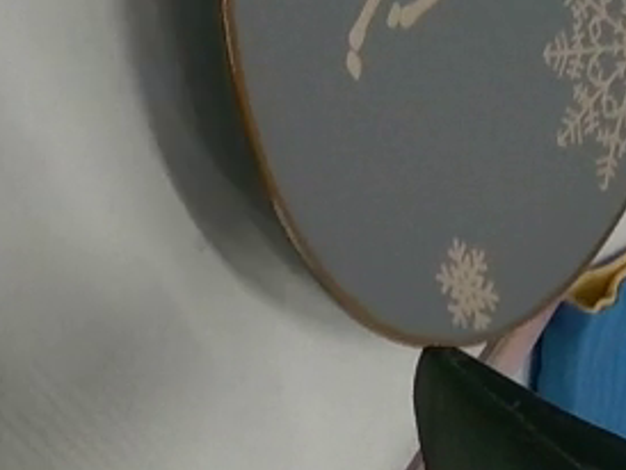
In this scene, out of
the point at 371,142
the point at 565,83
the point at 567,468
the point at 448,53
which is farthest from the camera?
the point at 565,83

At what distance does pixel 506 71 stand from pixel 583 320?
10.0 centimetres

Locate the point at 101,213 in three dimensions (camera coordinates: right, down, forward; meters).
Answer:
(-0.040, -0.004, 0.166)

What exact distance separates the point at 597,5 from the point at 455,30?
0.232ft

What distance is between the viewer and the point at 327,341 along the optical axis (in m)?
0.226

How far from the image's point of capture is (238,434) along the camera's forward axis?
0.206m

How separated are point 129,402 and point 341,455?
0.079 m

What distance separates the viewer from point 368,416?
0.245m

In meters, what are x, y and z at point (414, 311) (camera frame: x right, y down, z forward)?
(0.024, 0.019, 0.223)

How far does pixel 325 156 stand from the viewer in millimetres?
196

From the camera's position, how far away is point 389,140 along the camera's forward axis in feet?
0.711

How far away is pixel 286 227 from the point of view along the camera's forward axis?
17.5 centimetres

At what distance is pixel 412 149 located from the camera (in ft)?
0.739

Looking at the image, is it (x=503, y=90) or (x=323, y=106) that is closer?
(x=323, y=106)

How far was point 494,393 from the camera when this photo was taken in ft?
0.391

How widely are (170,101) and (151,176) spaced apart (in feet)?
0.050

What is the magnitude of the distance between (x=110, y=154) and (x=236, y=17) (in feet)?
0.112

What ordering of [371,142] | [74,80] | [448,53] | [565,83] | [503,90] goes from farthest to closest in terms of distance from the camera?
[565,83], [503,90], [448,53], [371,142], [74,80]

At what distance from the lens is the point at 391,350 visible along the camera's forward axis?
0.248 meters

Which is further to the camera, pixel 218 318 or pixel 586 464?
pixel 218 318

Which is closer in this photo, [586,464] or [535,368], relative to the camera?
[586,464]

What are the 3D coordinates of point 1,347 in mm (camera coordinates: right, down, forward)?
(-56, 20, 153)
